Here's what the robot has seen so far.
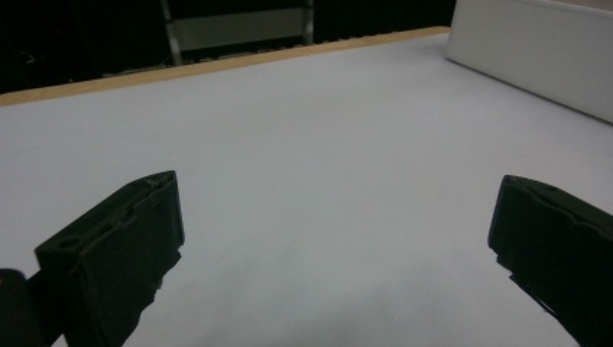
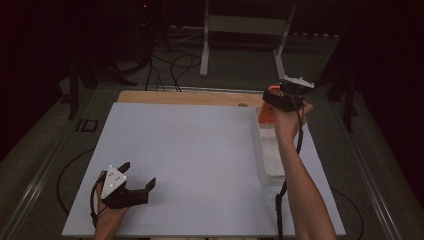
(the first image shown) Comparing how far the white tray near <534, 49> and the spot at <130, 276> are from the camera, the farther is the white tray near <534, 49>.
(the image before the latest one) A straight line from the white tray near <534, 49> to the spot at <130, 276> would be 43.9 cm long.
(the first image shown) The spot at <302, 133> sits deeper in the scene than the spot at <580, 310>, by 22.7 cm.
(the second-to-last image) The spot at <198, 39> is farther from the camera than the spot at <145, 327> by 145.5 cm.
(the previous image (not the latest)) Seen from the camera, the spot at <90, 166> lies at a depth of 24.8 cm.
